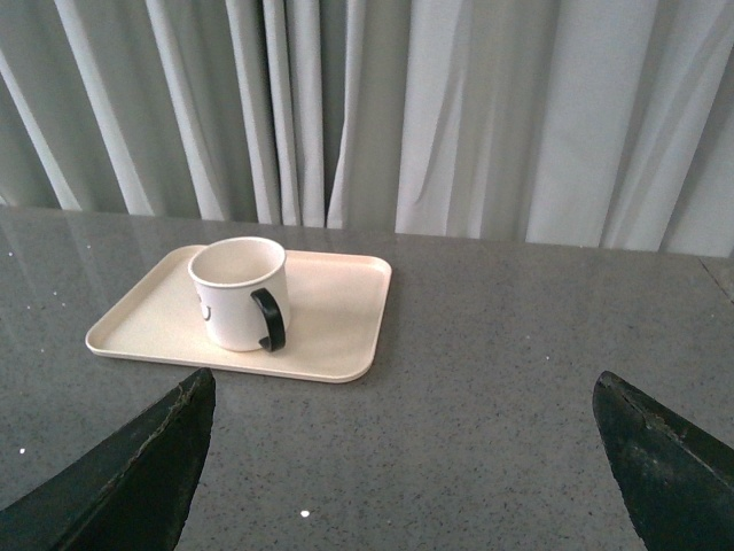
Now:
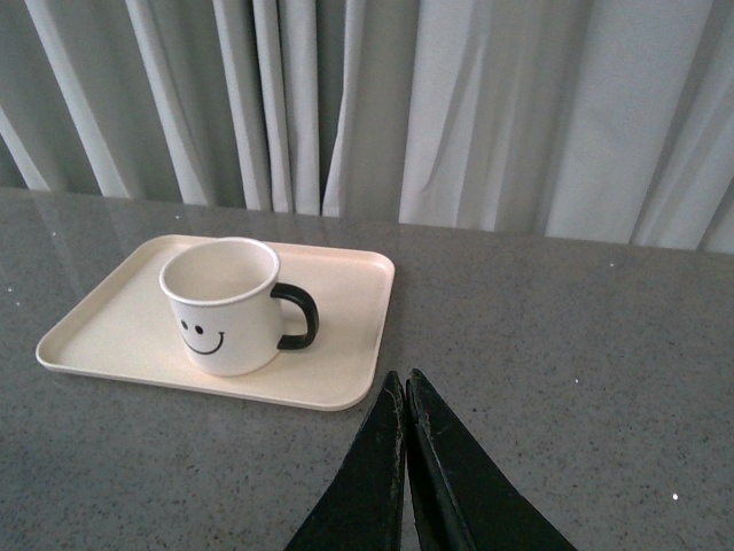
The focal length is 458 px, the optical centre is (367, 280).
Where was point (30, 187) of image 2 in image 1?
[63, 208]
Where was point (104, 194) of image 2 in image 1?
[131, 212]
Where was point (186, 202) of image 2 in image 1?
[204, 218]
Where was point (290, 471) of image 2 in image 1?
[305, 429]
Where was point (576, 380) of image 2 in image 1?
[547, 357]
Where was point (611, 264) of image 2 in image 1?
[582, 264]
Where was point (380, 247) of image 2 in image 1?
[378, 253]
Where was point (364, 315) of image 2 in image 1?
[364, 306]
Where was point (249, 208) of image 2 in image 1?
[261, 222]
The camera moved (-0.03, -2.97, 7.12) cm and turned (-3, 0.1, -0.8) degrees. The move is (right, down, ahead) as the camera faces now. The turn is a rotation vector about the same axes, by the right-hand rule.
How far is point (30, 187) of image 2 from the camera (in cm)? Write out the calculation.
In image 1: (63, 208)
Lens distortion: small
Without the rotation = (63, 208) rotated by (3, -0.1, 0.8) degrees = (60, 179)
Parallax in x = 60 - 30 = 30 px
Pixels from centre = 60 - 367 = -307 px
Depth = (focal length * move right - pixels from centre * move ahead) / parallax = (458 * (-0.03) - (-307) * 7.12) / 30 = (-13.74 - (-2185.84)) / 30 = 2172.1 / 30 = 72.4 cm
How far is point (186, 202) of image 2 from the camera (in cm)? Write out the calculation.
In image 1: (204, 218)
Lens distortion: small
Without the rotation = (204, 218) rotated by (3, -0.1, 0.8) degrees = (203, 191)
Parallax in x = 203 - 186 = 17 px
Pixels from centre = 203 - 367 = -164 px
Depth = (focal length * move right - pixels from centre * move ahead) / parallax = (458 * (-0.03) - (-164) * 7.12) / 17 = (-13.74 - (-1167.68)) / 17 = 1153.94 / 17 = 67.9 cm
